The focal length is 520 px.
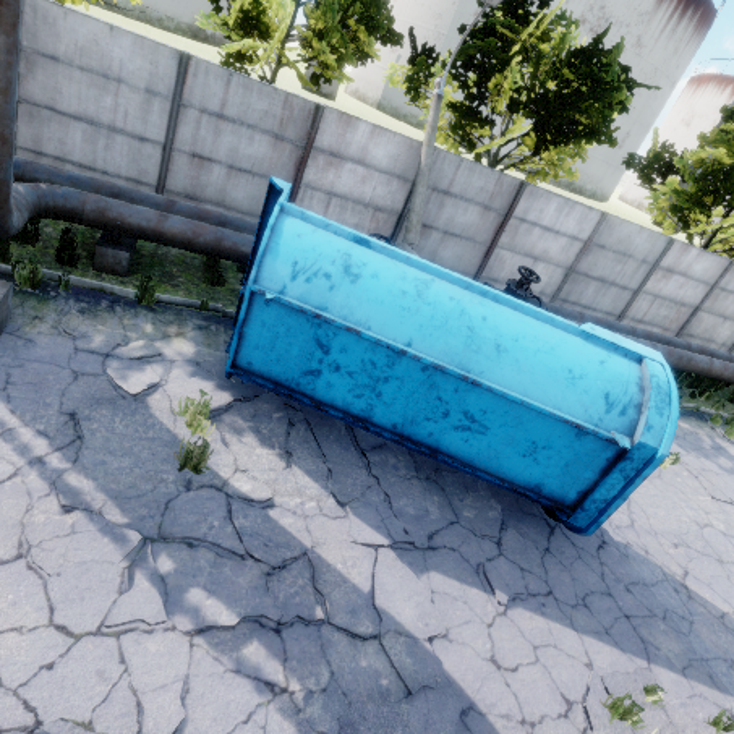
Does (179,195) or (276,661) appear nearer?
(276,661)

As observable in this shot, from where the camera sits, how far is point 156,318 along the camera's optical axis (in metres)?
8.68

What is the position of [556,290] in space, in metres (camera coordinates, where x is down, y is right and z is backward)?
(-2.37, 5.80, -16.03)

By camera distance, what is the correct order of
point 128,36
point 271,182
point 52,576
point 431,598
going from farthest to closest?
point 128,36, point 271,182, point 431,598, point 52,576

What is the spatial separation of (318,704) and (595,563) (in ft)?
15.8

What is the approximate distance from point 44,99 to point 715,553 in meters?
15.0

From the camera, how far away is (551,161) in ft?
60.0

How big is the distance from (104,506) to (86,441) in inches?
36.3

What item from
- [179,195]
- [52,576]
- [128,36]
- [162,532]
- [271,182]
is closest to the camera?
[52,576]

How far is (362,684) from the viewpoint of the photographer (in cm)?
490

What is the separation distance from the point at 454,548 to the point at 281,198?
522cm

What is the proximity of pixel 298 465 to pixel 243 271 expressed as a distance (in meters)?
5.22

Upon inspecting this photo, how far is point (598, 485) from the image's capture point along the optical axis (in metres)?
6.94

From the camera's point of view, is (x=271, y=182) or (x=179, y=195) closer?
(x=271, y=182)

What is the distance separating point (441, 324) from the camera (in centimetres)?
657

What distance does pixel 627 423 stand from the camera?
661 cm

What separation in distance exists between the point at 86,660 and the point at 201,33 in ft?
271

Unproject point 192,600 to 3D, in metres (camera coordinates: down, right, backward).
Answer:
(2.19, -1.66, -4.92)

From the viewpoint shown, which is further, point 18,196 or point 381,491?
point 18,196

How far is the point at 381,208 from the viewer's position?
13093 mm

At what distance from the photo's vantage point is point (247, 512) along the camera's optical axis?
235 inches

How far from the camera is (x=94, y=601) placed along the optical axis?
4584mm

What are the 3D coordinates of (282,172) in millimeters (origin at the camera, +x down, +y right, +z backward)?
(-4542, -1982, -11884)
